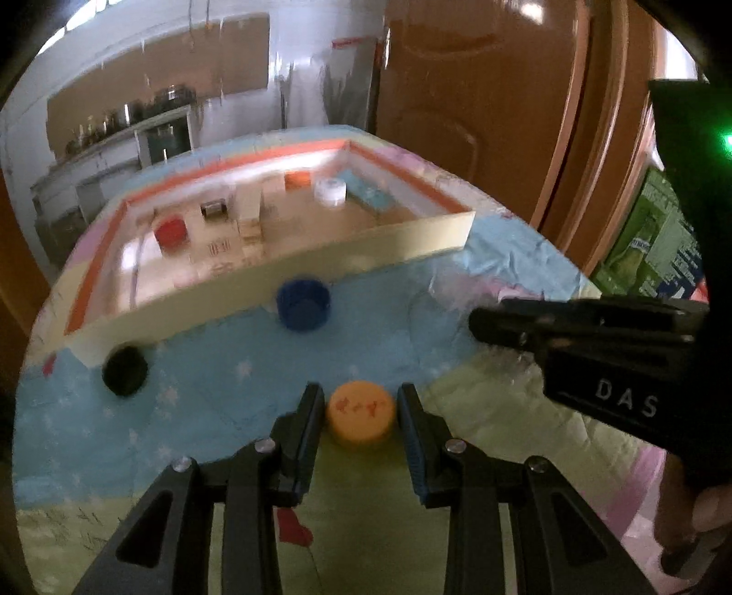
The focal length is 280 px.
> How far away from the viewer does the spot at pixel (370, 112) sit?
101.1 centimeters
> How far off is the spot at pixel (352, 291) from whoever took this picture?
17.0 centimeters
> Checking: how far is the spot at pixel (172, 277) from my camera right now?
16.9 centimeters
> depth from camera for the spot at pixel (510, 221)
26.5 centimeters
> I want to know how far the spot at pixel (172, 277) is from the spot at pixel (352, 291).
13.3 centimeters
